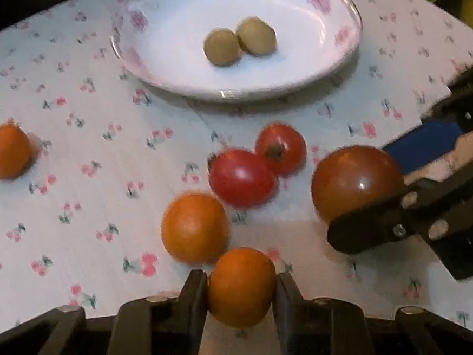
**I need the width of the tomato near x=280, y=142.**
I'd say 2.9 cm.

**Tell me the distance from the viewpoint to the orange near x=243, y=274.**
It's roughly 14.2 cm from the lens.

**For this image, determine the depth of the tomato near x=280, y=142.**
Its depth is about 21.1 cm.

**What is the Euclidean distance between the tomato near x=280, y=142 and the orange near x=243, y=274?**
About 9.0 cm apart.

